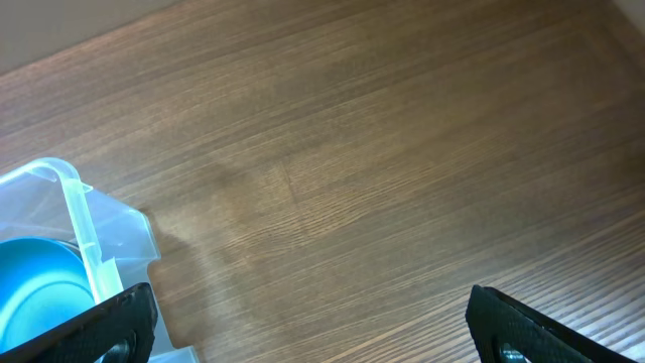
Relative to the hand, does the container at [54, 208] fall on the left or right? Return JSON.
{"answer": "left"}
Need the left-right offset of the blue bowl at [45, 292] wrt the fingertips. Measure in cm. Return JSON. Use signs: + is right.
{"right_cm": -28.8}
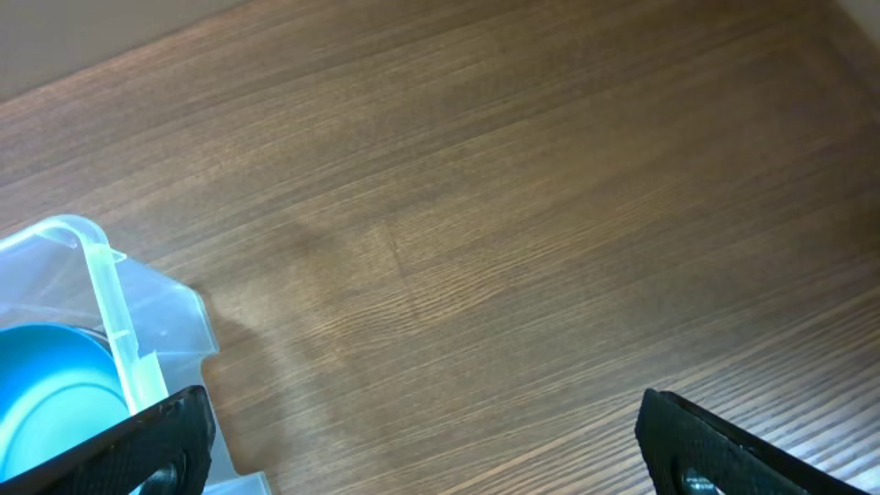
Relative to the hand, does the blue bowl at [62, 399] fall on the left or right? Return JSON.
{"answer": "left"}
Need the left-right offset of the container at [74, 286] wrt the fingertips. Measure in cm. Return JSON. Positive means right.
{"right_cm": -25.7}
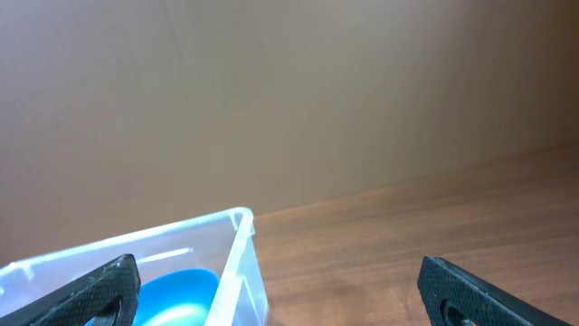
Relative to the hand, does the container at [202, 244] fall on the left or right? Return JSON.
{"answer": "left"}
